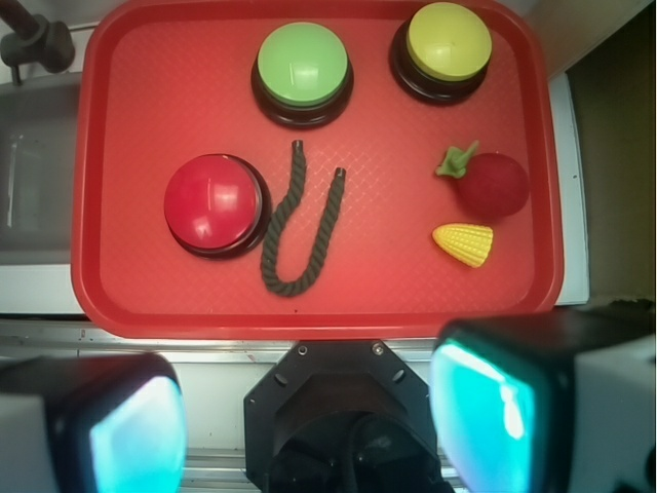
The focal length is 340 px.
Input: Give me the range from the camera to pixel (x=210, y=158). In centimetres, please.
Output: Roughly 25.7 centimetres.
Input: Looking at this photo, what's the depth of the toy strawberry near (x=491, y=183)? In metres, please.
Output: Roughly 0.259 metres.
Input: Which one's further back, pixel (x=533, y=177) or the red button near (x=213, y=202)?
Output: Pixel (x=533, y=177).
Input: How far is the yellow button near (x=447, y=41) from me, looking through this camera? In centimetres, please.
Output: Roughly 25.9 centimetres.
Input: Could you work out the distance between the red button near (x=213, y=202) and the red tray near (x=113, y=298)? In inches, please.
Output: Roughly 4.9 inches.
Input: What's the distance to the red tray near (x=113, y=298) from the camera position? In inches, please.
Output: Roughly 11.0 inches.
